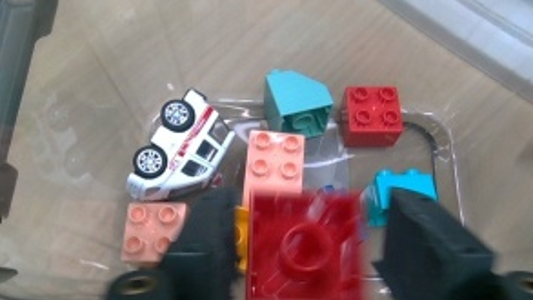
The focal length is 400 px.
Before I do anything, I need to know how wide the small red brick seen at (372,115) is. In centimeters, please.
approximately 3.5 cm

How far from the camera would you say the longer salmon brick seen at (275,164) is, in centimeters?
approximately 21.9 cm

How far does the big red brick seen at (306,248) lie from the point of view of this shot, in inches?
approximately 3.8 in

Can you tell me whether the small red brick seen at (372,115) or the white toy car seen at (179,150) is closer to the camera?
the white toy car

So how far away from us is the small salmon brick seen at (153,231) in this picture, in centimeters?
approximately 20.4 cm

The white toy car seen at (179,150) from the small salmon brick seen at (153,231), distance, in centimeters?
approximately 4.4 cm

